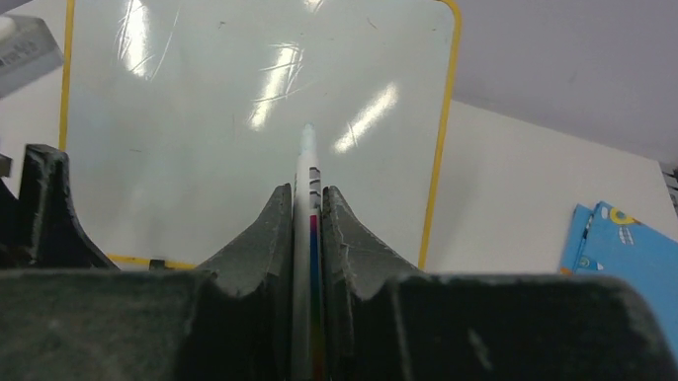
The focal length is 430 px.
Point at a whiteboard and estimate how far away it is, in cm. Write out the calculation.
Location: (220, 57)
Edges: (63, 98), (442, 141)
Size in pixels = sqrt((442 - 63)**2 + (141 - 98)**2) = 381 px
Physical size ~ 34.3 cm
Distance = focal length * physical size / size in pixels = 430 * 34.3 / 381 = 38.7 cm
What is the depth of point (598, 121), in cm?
65.4
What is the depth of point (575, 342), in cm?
3.1
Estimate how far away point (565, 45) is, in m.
0.604
